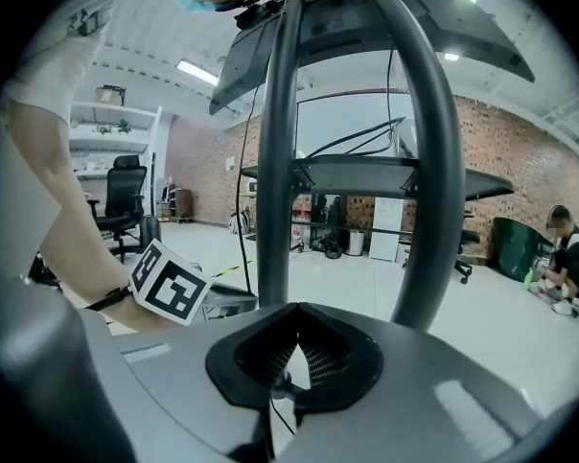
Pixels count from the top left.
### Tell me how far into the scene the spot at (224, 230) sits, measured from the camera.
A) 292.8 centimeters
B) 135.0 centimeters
A

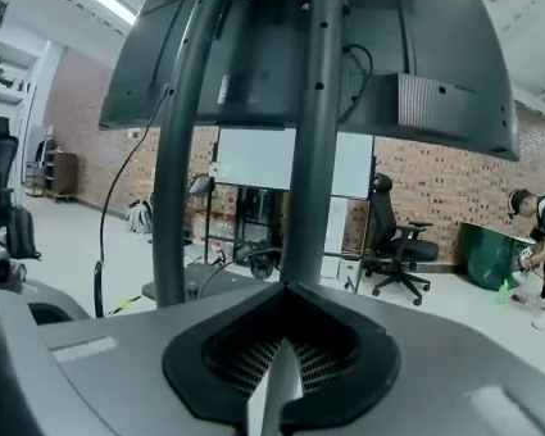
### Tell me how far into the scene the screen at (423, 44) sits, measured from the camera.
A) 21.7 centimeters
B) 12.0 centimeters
A

